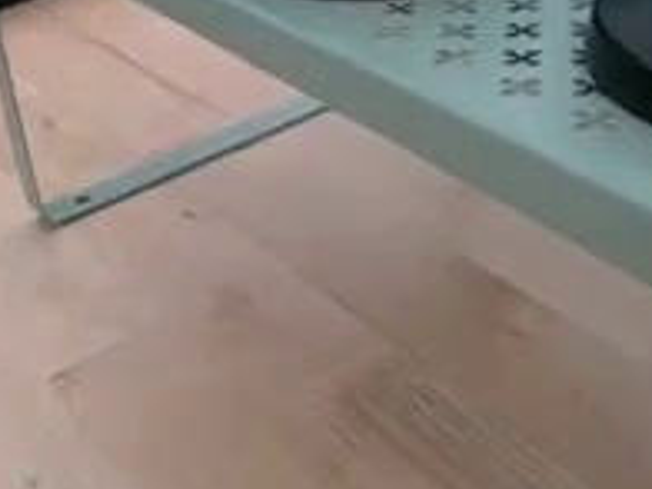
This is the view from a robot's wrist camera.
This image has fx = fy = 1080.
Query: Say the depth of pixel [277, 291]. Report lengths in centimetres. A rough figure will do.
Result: Its depth is about 37 cm.
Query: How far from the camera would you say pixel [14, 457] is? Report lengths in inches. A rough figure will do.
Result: It's about 12 in away.
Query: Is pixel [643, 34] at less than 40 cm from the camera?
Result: Yes
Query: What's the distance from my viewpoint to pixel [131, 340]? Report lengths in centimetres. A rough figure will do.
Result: Estimated at 35 cm.
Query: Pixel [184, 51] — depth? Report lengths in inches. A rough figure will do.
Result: About 21 in.
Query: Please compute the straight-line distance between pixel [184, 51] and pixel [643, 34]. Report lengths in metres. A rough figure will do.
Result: The distance is about 0.39 m.
